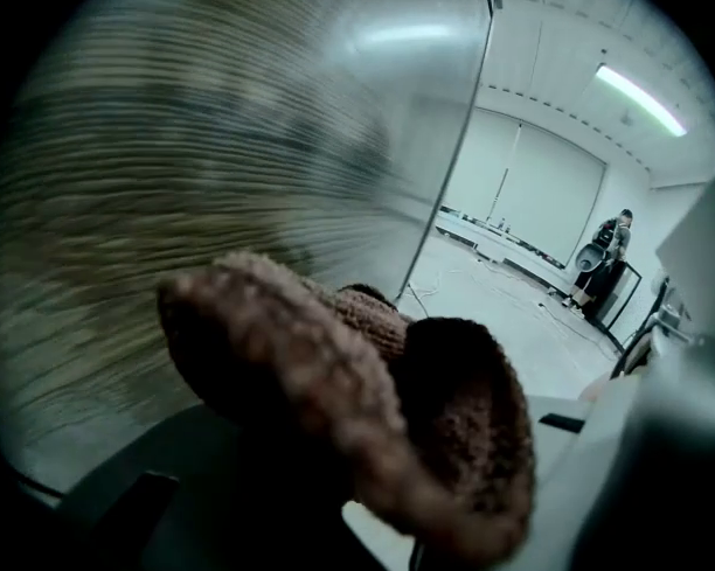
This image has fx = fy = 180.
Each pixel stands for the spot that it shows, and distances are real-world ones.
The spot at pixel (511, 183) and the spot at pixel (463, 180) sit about 2.9 ft from each other.
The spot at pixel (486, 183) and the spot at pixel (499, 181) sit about 0.8 ft from each other.
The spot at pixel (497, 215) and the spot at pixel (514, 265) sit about 3.1 ft from each other.
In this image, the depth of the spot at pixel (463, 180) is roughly 8.8 ft.
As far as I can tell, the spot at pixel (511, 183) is 7.2 ft from the camera.
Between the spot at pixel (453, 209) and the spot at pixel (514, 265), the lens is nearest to the spot at pixel (514, 265).
